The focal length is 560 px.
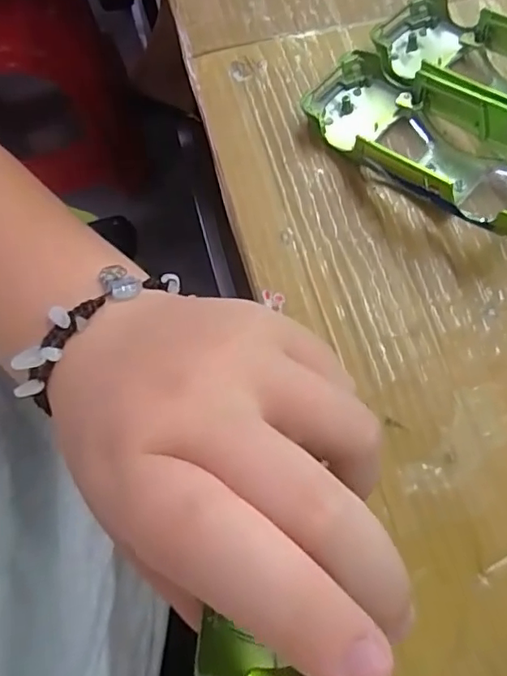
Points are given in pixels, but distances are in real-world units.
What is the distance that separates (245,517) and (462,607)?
0.155 metres

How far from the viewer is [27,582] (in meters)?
0.260

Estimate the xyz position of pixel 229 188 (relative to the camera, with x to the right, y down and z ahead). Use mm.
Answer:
(-11, -78, 279)

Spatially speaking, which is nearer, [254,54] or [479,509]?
[479,509]

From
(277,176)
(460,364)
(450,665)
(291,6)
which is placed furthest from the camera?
(291,6)

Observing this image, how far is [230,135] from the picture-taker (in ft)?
0.939

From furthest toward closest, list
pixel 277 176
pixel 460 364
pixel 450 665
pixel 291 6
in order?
pixel 291 6 → pixel 277 176 → pixel 460 364 → pixel 450 665

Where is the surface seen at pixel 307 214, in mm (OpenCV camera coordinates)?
(27, -62, 269)

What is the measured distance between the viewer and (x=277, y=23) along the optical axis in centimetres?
30.4

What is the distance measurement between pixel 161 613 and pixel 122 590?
3.2cm

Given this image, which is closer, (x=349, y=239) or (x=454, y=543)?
(x=454, y=543)

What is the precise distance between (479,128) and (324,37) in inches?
4.17

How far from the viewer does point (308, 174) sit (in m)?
0.274

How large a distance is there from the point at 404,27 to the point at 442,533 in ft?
0.874

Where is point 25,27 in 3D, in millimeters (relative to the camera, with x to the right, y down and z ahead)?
(-320, -441, 767)

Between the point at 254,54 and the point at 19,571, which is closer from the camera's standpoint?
the point at 19,571

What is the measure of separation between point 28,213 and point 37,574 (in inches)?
6.45

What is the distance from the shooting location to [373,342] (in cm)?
24.9

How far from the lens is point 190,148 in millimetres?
947

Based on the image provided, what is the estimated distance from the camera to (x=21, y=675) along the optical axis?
0.257 m

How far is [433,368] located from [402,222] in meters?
0.076

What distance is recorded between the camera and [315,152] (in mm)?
278

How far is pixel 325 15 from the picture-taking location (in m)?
0.304
